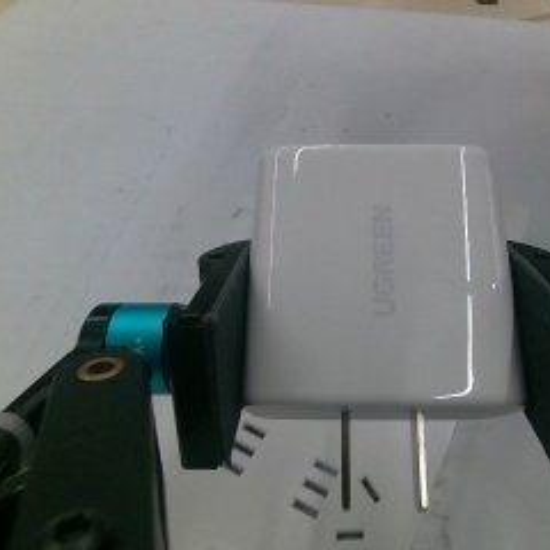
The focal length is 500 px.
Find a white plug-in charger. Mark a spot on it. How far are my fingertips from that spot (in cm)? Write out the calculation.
Where the fingertips would meet: pixel (372, 308), depth ≈ 11.4 cm
White plug-in charger: pixel (381, 342), depth ≈ 7.5 cm
Ahead = object depth − fingertip depth = 7.5 − 11.4 = -3.9 cm
Right of the fingertips ≈ -0.2 cm
Down from the fingertips ≈ 0.3 cm
Distance = √(ahead² + right² + down²) = √((-3.9)² + (-0.2)² + 0.3²) = 3.9 cm
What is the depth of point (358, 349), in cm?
7.5
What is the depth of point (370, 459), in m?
0.152
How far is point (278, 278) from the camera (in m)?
0.080
